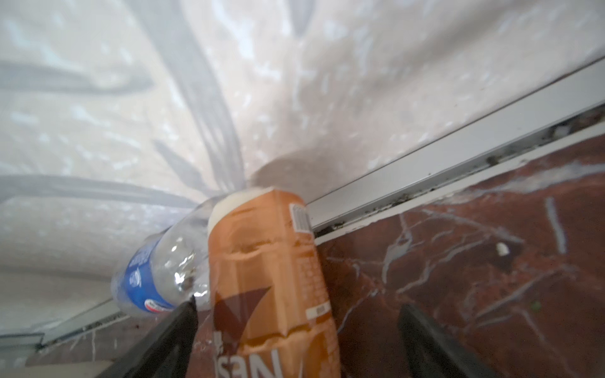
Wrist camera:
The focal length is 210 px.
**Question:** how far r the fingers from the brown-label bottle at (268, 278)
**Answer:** Around 0.024 meters.

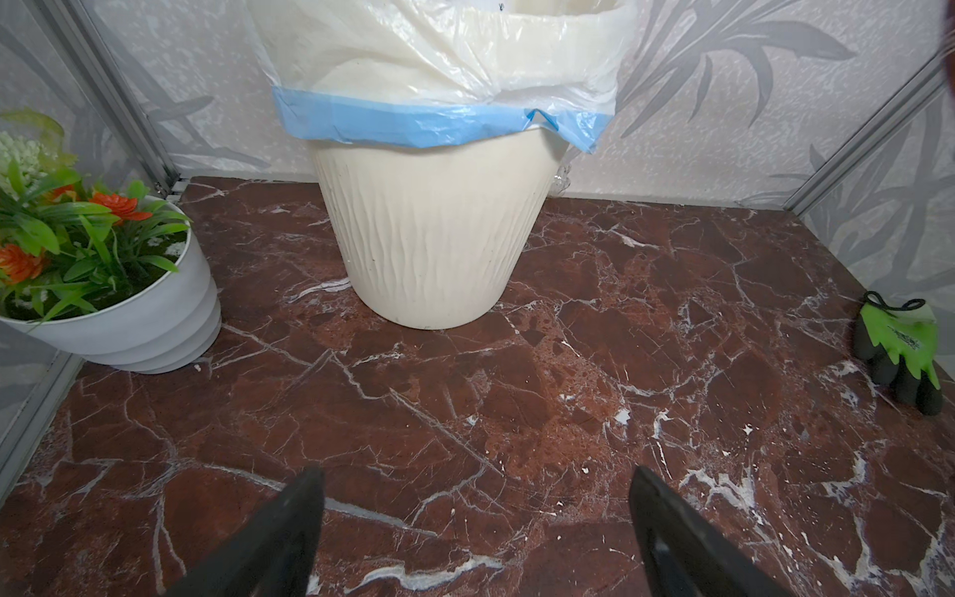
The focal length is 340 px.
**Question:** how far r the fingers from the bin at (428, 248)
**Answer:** Around 0.213 meters.

